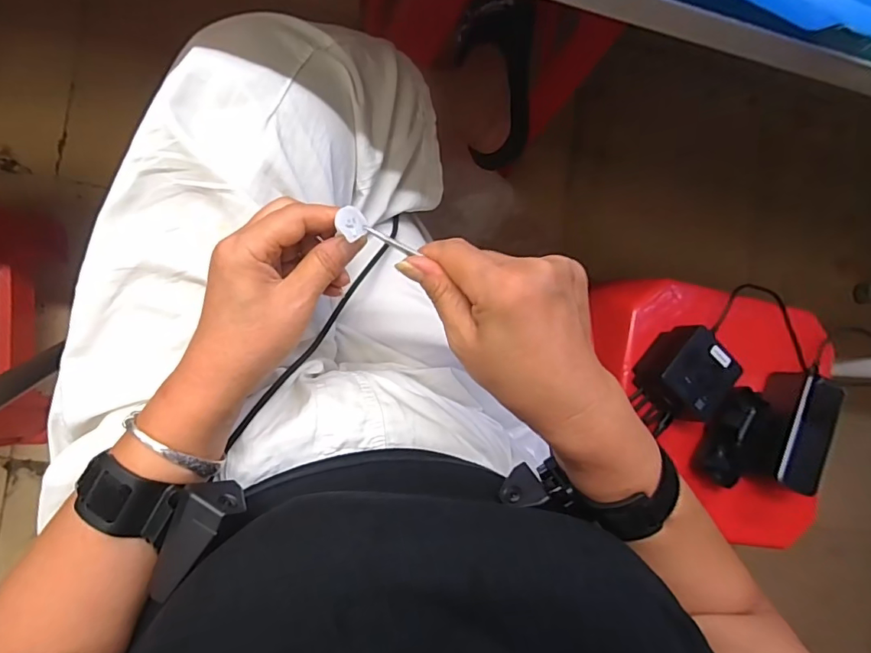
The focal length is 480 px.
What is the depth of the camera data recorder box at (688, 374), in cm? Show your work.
Edges: (657, 336), (718, 409)
Physical span ≈ 10.1 cm
Span in pixels = √((718 − 657)² + (409 − 336)²) = 95 px
Distance = focal length × physical span / span in pixels = 480 × 10.1 / 95 = 51.0 cm
